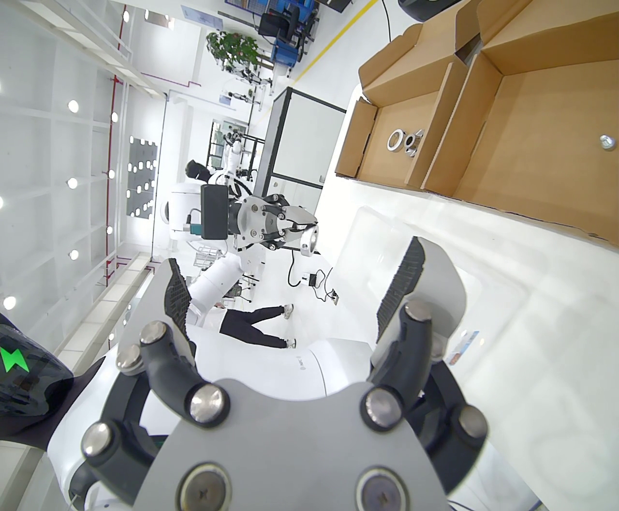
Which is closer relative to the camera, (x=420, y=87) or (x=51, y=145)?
(x=420, y=87)

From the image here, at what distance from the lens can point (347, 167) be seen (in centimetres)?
67.4

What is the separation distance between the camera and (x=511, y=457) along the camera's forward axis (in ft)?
0.80

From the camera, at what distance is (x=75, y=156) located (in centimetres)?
412.5

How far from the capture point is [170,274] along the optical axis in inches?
3.90

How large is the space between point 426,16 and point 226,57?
406.1 centimetres

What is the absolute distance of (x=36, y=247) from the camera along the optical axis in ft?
11.94

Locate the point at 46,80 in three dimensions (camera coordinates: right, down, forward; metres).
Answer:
(-3.695, -2.523, 3.125)

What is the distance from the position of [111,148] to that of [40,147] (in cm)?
201.2

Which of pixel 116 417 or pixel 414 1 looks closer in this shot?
pixel 116 417

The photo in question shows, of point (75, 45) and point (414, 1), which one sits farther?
point (75, 45)

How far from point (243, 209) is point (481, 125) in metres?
0.41

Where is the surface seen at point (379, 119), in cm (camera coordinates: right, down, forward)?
(23.4, -35.8, 62.6)

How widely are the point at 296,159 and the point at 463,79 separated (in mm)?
772

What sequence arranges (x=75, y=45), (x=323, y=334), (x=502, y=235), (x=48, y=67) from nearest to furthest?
1. (x=502, y=235)
2. (x=323, y=334)
3. (x=48, y=67)
4. (x=75, y=45)

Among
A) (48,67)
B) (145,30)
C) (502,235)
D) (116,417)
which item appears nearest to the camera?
(116,417)

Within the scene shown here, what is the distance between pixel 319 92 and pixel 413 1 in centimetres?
222.7

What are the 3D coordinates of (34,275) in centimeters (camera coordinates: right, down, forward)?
(-432.6, 43.7, 366.2)

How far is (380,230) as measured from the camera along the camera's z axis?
55.4 cm

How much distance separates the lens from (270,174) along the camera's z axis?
105.3 centimetres

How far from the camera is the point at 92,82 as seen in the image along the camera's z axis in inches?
161.53

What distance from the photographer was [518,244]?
0.28 metres

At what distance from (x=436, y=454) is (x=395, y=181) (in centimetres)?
55.3
